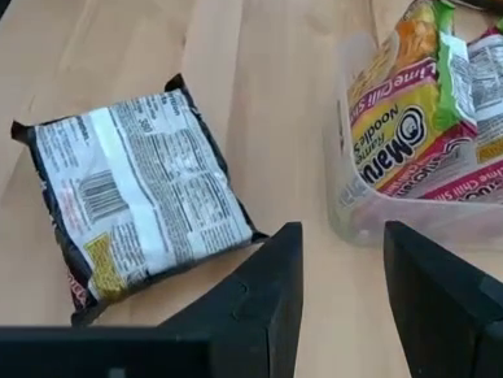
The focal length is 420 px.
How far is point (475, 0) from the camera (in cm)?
47.4
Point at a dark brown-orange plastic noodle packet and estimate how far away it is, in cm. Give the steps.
Pixel: (148, 213)
Edge pixels: (54, 222), (216, 143)
Size in pixels = sqrt((216 - 54)**2 + (222 - 143)**2) = 180 px
Physical size ~ 10.3 cm
Distance = focal length * physical size / size in pixels = 420 * 10.3 / 180 = 24.0 cm
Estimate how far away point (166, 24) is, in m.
0.379
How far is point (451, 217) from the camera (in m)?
0.258
